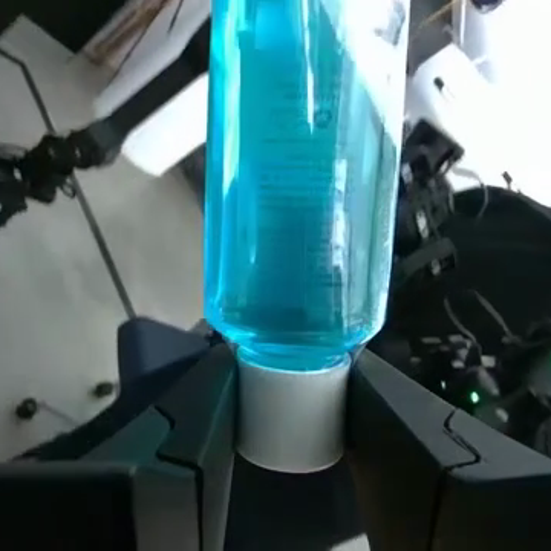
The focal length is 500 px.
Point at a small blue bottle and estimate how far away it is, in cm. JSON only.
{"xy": [306, 54], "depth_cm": 8.5}
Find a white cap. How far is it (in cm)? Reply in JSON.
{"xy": [290, 400], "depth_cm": 9.2}
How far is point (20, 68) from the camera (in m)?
2.935
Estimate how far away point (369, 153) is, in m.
0.089
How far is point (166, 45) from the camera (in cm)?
309.0
